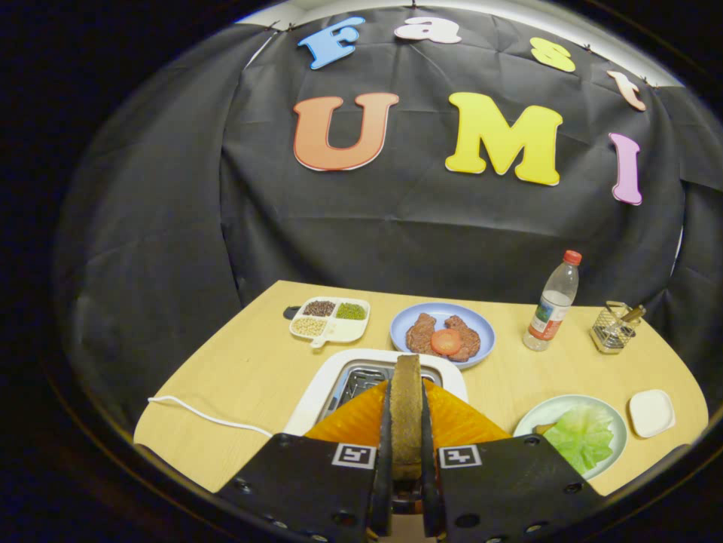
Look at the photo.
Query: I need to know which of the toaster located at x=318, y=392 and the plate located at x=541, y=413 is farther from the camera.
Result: The more distant is the plate.
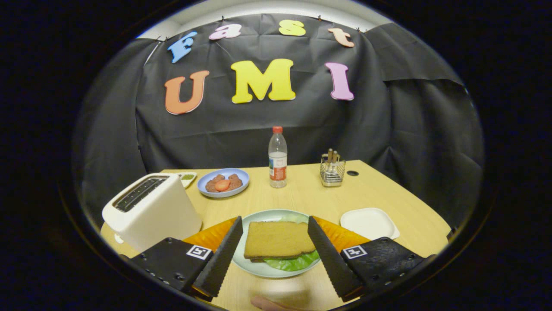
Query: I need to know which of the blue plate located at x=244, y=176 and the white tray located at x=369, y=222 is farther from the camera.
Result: The more distant is the blue plate.
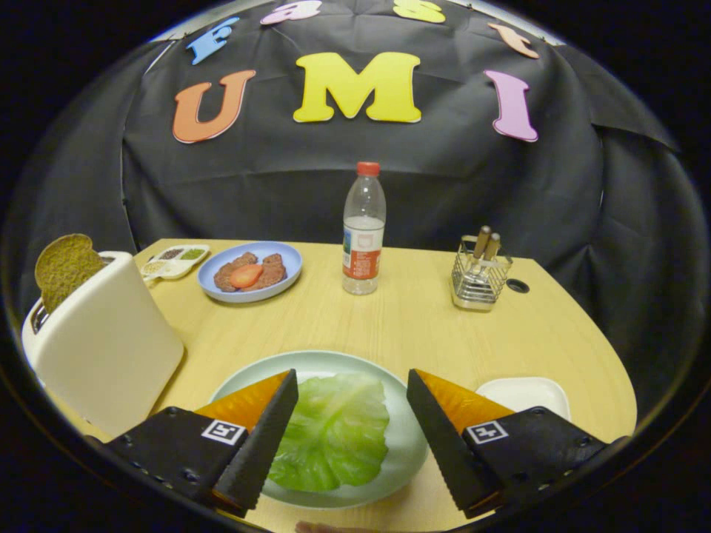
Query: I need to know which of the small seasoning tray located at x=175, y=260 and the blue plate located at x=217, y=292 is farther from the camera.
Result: The more distant is the small seasoning tray.
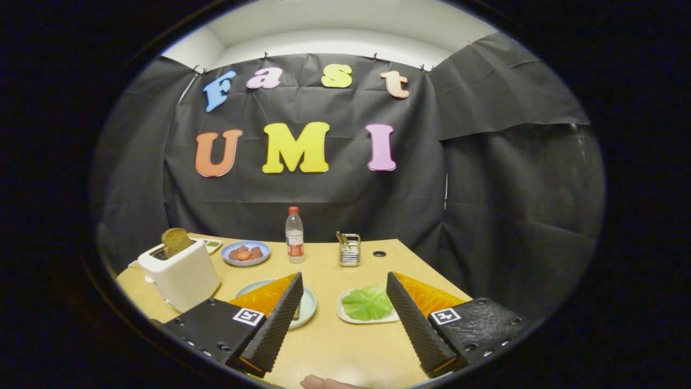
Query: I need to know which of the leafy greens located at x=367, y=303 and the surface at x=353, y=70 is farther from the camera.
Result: The more distant is the surface at x=353, y=70.
